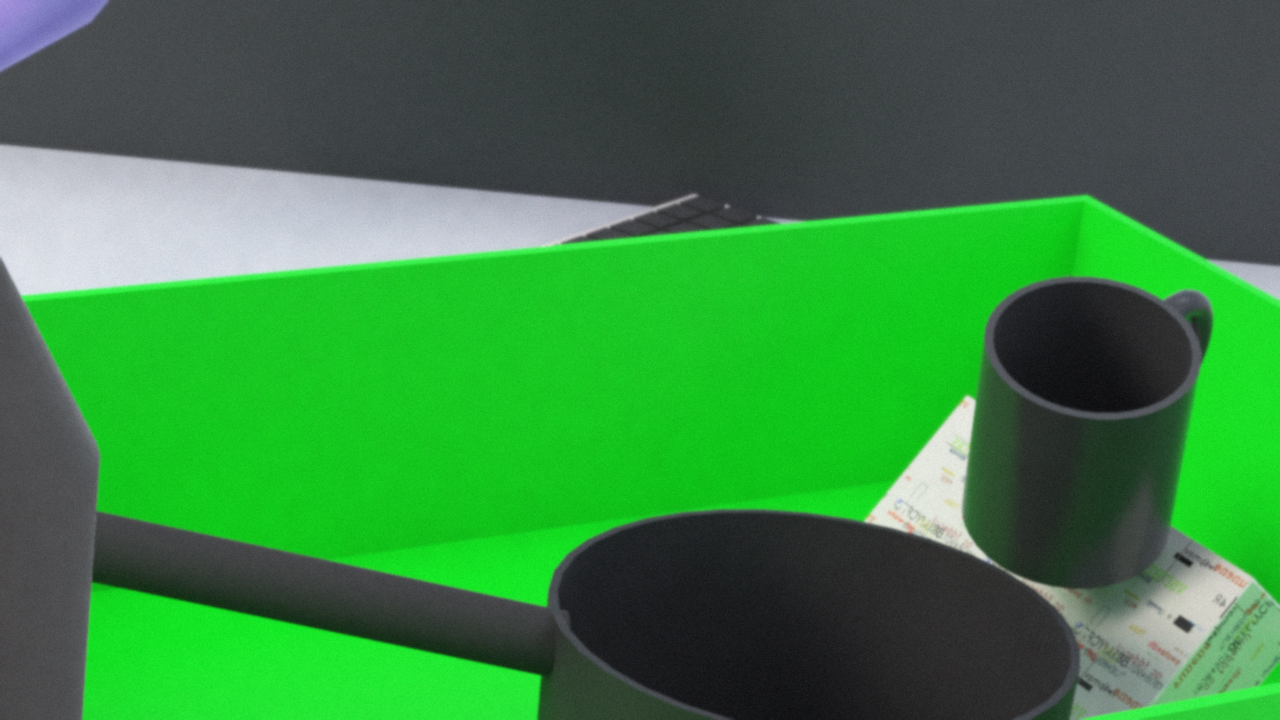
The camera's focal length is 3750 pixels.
What's the depth to the mug at 1074,465 in meters? Leave out the unit.
1.24
Which one is less deep in the scene, the surface at 724,387 or the surface at 786,676?
surface at 786,676
How far apart, point to point, are the surface at 724,387 and the mug at 1074,465 in meters? Leave out the unit.
0.27
From the viewpoint of this shot, is the surface at 114,239 under 3 m away? (yes/no)
yes
Depth estimate for the surface at 594,469, please. Report lengths in meters. Leave out the unit.
1.47
I'd like to know the distance between the surface at 594,469 and the surface at 114,239. Report lengths in meters. Leave out the unit.
0.35
